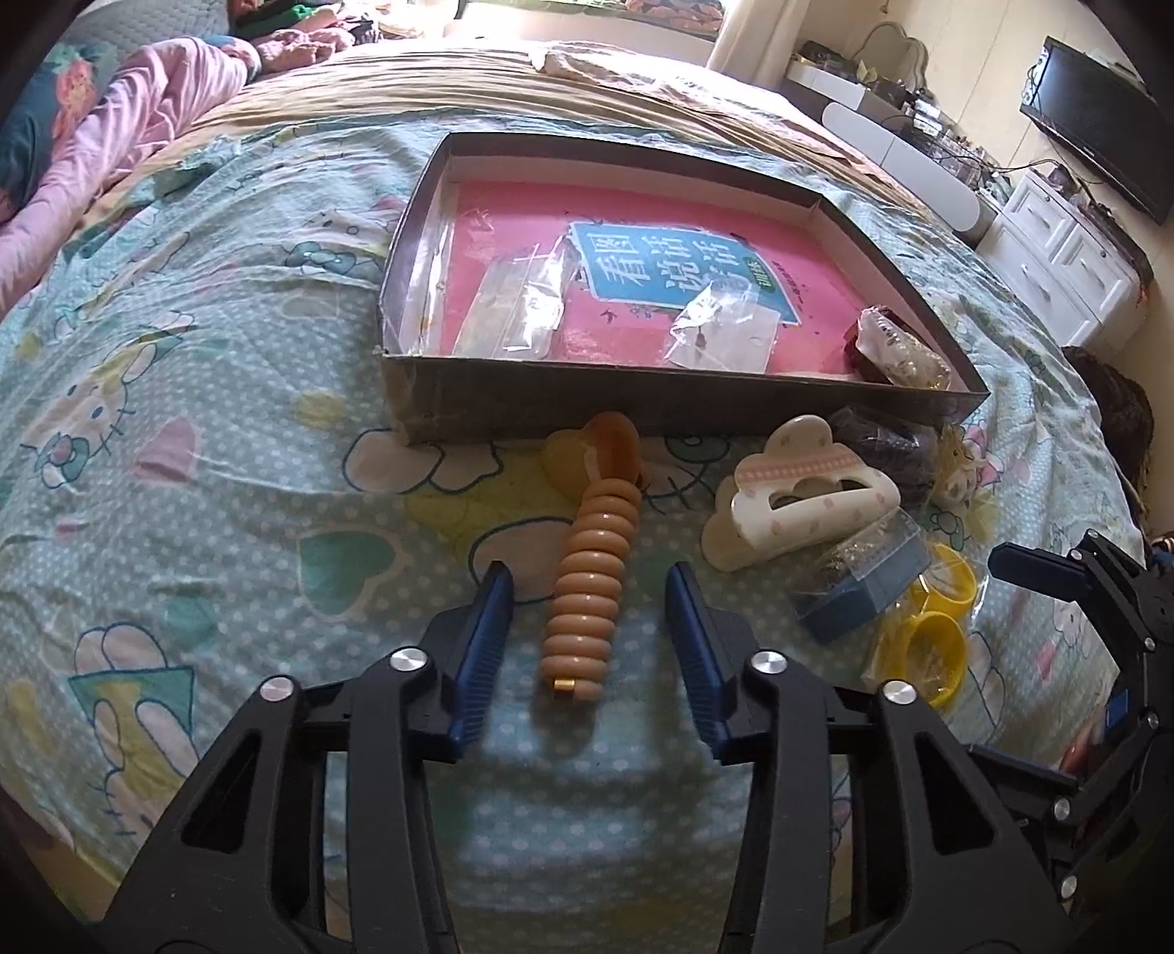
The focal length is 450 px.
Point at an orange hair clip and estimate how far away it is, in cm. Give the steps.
Location: (591, 588)
Opposite edges: (563, 550), (627, 562)
Size in pixels = √((627 - 563)² + (562 - 550)²) = 65 px
Actual size ≈ 1.7 cm
Distance from the camera = focal length · actual size / size in pixels = 450 · 1.7 / 65 = 11.8 cm
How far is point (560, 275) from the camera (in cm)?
17.3
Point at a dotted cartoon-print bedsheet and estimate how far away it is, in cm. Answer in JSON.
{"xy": [221, 529], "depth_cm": 10.6}
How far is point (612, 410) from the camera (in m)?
0.142
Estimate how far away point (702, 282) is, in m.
0.224
